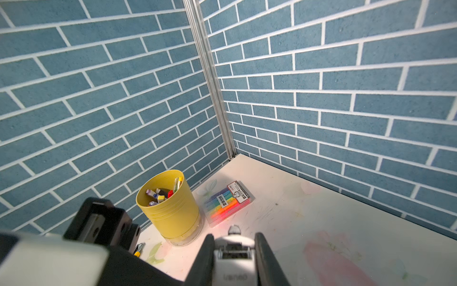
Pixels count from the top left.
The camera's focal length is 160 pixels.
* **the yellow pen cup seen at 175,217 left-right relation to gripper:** Left.
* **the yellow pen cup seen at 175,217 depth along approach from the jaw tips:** 0.206 meters.
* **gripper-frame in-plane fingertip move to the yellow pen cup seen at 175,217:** Left 0.132 meters and down 0.214 meters.
